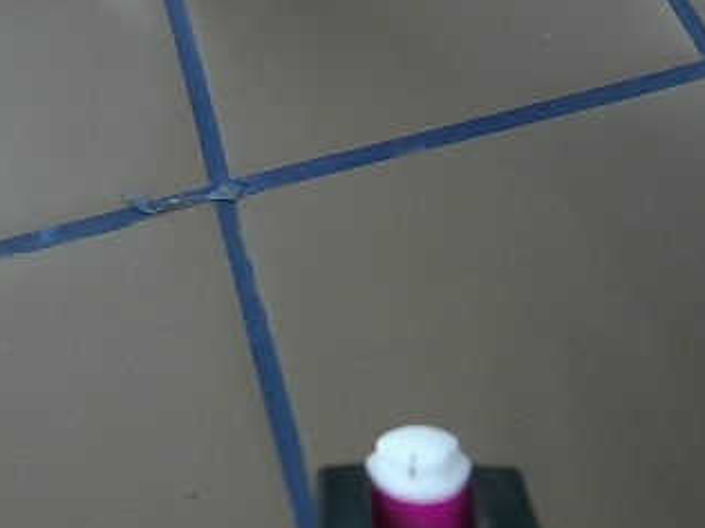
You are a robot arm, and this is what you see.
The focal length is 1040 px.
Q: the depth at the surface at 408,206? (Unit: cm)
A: 45.8 centimetres
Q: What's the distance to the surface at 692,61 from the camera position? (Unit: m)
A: 0.494 metres
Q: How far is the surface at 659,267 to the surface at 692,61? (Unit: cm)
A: 11.6 centimetres
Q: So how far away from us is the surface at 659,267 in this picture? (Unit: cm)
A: 44.2 centimetres
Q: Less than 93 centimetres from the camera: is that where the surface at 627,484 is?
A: yes
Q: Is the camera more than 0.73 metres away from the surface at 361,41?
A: no
